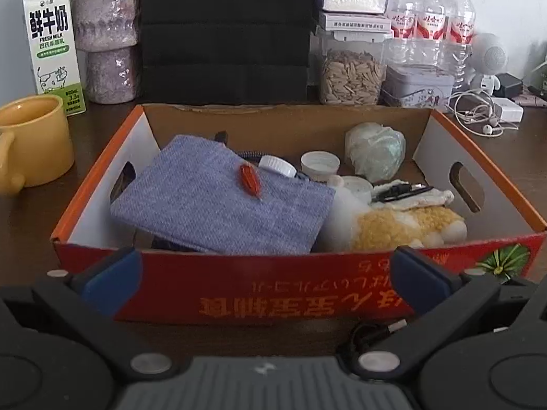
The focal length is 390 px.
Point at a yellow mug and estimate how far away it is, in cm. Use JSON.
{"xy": [32, 150], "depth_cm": 36.4}
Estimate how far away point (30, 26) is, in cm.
46.7
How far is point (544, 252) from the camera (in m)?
0.297
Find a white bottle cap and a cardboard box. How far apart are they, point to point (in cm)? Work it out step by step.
White bottle cap: pixel (275, 164), depth ≈ 30.1 cm
Cardboard box: pixel (183, 287), depth ≈ 21.7 cm
Offset in the image plane ≈ 9.0 cm
Depth offset = 30.1 − 21.7 = 8.4 cm
Total distance = √(offset in the image plane² + depth offset²) = √(9.0² + 8.4²) = 12.3 cm
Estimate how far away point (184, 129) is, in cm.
41.7
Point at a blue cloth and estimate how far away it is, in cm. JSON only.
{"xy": [189, 197], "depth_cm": 27.0}
